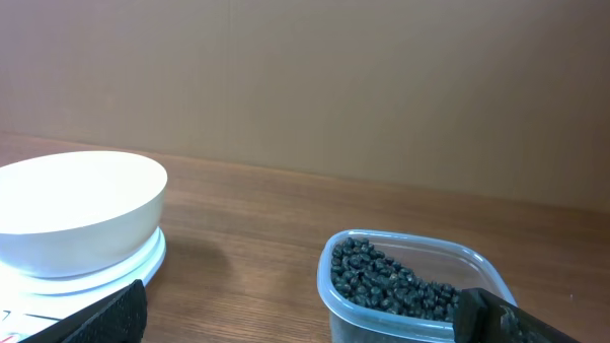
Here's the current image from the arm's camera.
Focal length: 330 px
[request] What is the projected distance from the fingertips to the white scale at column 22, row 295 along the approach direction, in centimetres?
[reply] Around 14.2 centimetres forward.
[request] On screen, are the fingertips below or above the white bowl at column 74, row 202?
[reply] In the frame, the fingertips are below the white bowl at column 74, row 202.
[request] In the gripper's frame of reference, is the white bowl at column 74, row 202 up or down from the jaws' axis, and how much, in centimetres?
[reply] The up/down offset of the white bowl at column 74, row 202 from the tool axis, in gripper coordinates, is 10.2 centimetres down.
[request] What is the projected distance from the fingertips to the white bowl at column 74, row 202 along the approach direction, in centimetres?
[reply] Around 25.1 centimetres forward.
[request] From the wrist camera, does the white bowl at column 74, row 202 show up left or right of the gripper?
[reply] I'd say left.
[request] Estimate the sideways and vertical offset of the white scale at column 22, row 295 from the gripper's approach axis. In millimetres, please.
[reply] It's 247 millimetres to the left and 136 millimetres down in the gripper's frame.
